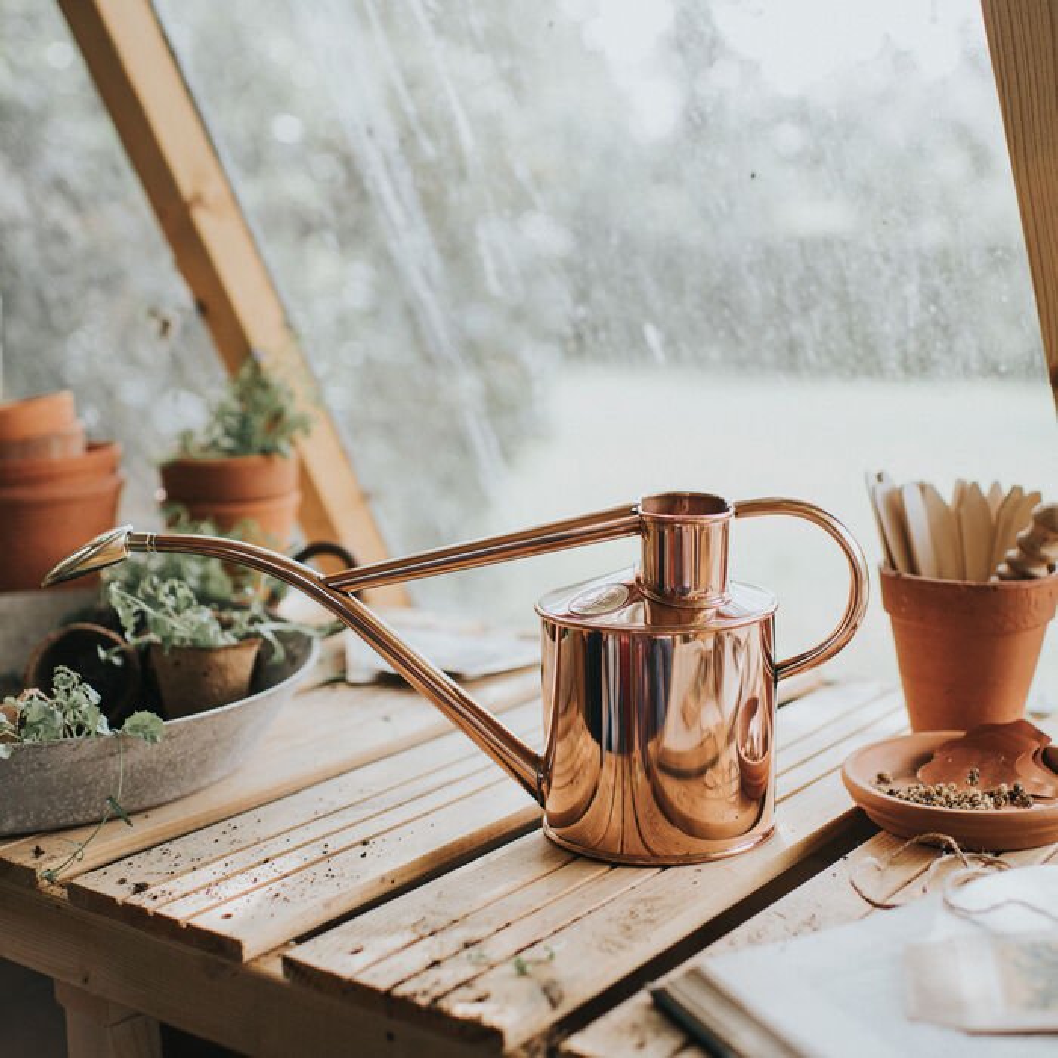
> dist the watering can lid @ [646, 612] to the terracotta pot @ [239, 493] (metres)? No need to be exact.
0.6 m
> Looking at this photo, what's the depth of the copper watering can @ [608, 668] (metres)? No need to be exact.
0.9 m
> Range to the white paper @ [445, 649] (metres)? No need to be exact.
1.3 m
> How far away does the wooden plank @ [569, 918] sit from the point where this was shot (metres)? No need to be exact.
0.9 m
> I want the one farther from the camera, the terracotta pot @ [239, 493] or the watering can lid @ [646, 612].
the terracotta pot
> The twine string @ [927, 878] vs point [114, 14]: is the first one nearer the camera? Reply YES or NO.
YES
